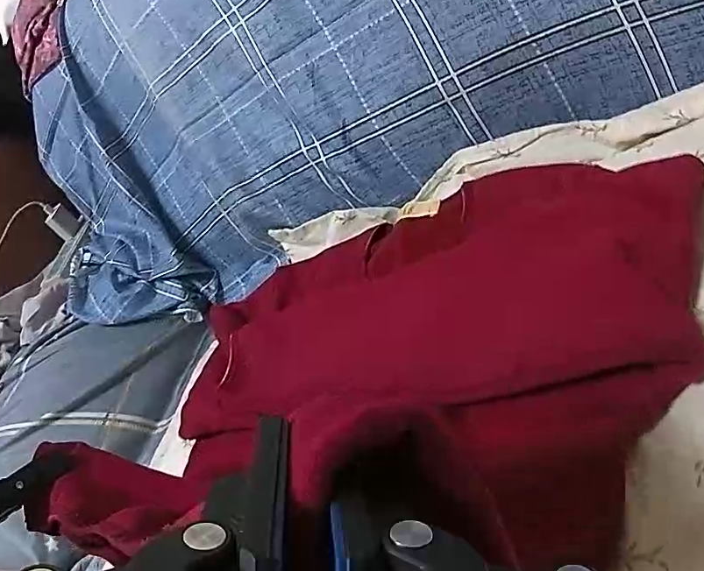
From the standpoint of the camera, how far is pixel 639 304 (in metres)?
0.21

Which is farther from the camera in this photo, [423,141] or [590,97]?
[423,141]

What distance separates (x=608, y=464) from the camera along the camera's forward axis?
192mm

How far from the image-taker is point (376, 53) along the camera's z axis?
16.51 inches

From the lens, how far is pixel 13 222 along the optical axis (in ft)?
2.43

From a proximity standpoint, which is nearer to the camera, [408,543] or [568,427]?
[408,543]

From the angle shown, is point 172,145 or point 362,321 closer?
point 362,321

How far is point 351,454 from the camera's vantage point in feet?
0.31

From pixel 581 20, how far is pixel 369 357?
0.27 m

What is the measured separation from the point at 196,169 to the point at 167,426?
0.29 meters

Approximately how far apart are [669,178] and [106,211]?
693 mm

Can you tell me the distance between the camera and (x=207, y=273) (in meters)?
0.67

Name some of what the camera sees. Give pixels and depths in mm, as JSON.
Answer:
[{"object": "red garment", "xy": [463, 303], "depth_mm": 286}]

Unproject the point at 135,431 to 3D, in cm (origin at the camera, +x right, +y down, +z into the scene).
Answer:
(-24.7, 17.0, 57.4)

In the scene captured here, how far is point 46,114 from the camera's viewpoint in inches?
26.35

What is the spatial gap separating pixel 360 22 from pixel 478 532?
410mm

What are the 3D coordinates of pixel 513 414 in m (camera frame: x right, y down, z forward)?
(0.071, 0.056, 0.225)

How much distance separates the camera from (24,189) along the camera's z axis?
2.495 feet
